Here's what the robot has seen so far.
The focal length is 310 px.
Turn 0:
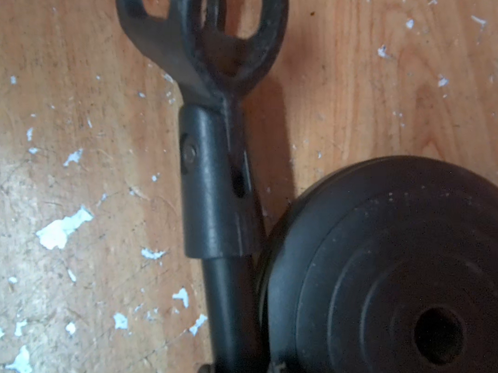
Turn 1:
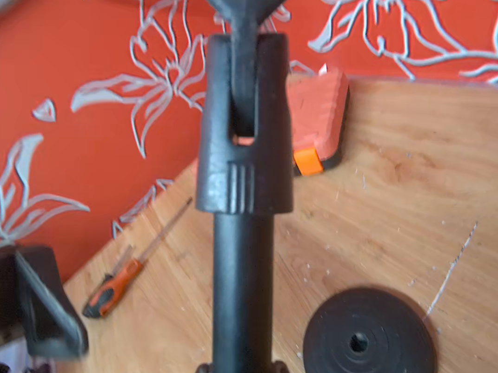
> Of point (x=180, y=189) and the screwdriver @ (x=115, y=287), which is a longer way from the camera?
Point (x=180, y=189)
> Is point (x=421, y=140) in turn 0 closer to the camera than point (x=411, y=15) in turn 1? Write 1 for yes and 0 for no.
1
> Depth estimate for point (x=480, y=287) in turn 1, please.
0.282m
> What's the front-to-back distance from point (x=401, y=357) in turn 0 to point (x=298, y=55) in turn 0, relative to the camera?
0.038m
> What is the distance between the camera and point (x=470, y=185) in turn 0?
0.109m
